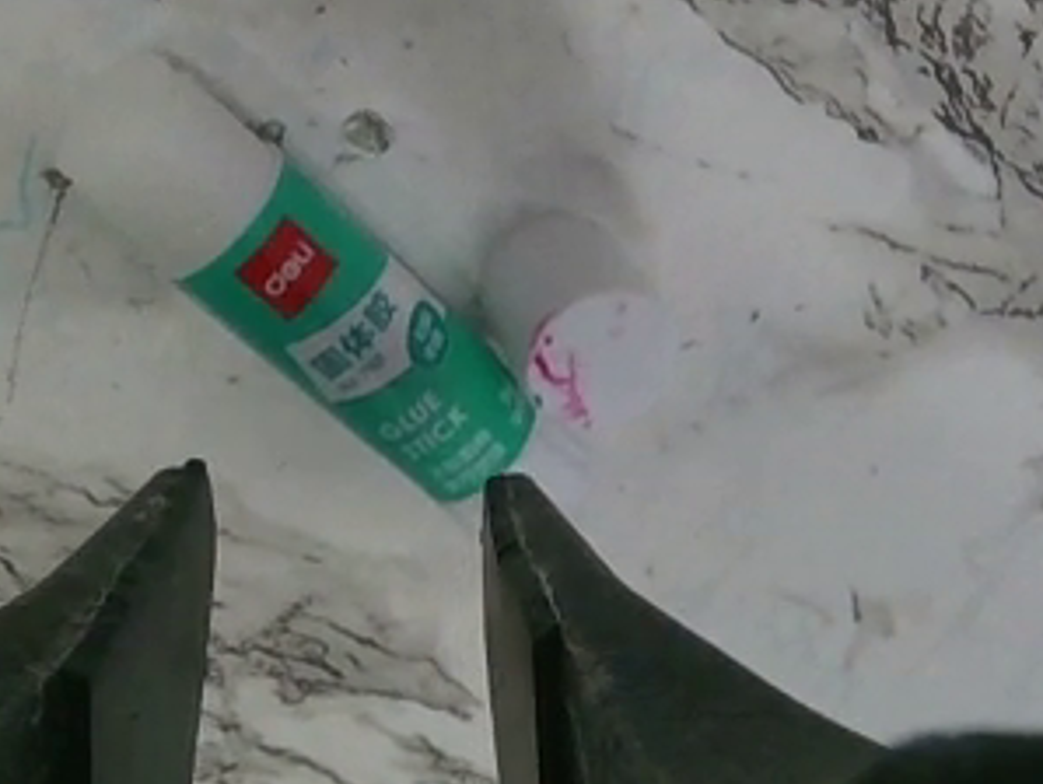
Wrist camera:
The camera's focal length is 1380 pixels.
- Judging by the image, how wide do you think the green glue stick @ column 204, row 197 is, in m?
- 0.019 m
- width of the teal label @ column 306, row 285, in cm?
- 1.8 cm
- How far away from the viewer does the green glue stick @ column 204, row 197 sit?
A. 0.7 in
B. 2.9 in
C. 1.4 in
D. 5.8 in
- D. 5.8 in
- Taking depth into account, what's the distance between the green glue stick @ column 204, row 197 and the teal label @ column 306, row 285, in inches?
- 0.6 in
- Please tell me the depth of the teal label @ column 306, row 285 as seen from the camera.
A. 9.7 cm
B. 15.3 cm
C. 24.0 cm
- B. 15.3 cm
